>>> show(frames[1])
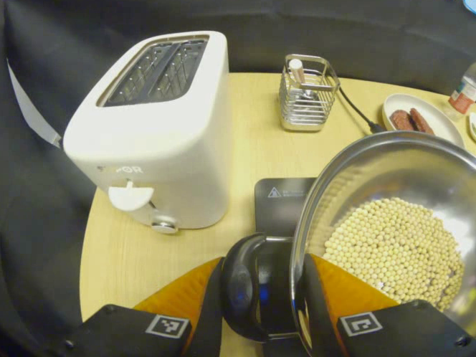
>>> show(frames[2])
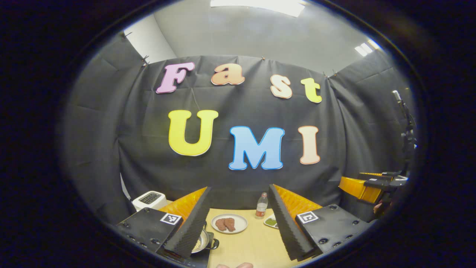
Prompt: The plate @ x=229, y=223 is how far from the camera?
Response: 51cm.

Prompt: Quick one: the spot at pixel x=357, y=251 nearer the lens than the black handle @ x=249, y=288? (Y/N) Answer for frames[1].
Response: N.

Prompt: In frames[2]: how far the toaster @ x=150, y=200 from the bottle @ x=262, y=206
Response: 66cm.

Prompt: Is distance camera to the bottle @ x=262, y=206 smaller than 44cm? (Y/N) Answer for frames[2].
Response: N.

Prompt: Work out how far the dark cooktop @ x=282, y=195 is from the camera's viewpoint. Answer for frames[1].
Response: 25cm.

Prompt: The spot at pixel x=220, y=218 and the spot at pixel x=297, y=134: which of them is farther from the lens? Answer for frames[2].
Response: The spot at pixel x=297, y=134.

